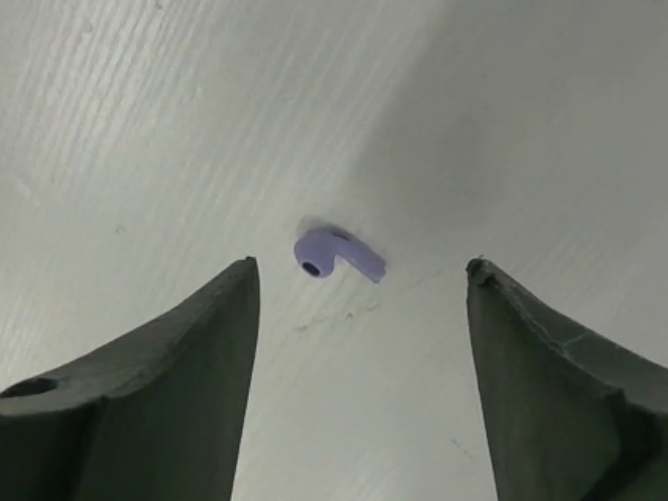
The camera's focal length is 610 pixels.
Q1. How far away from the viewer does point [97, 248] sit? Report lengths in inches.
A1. Close to 8.5 inches.

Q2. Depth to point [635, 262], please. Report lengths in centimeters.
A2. Roughly 21.1 centimeters from the viewpoint.

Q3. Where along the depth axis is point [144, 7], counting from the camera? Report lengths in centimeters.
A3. About 18.1 centimeters from the camera.

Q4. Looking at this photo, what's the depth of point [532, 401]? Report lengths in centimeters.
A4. Its depth is about 9.2 centimeters.

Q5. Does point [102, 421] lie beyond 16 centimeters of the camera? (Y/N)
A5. N

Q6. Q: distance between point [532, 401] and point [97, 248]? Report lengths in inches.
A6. About 6.6 inches apart.

